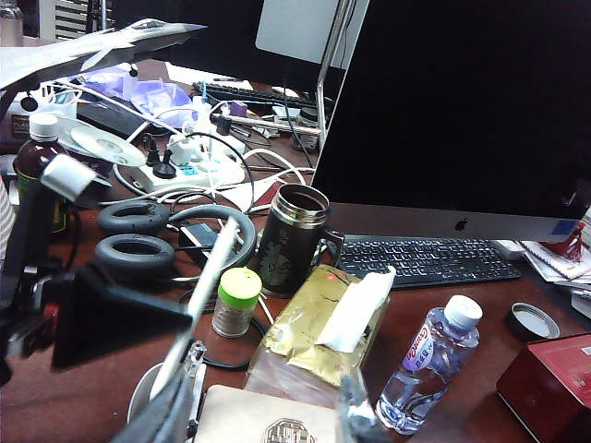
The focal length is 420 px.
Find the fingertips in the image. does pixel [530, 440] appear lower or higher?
Lower.
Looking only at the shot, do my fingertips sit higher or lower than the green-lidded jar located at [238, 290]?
Lower.
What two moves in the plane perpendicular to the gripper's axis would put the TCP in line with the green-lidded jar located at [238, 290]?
Left: 72 millimeters and down: 252 millimeters.
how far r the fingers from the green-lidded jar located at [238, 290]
415 millimeters.
